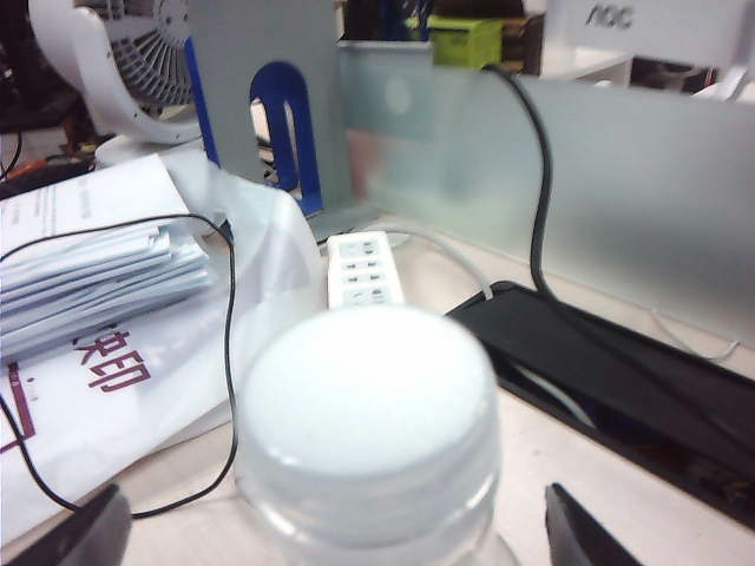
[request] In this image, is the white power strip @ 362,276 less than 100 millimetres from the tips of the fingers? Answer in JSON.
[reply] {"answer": false}
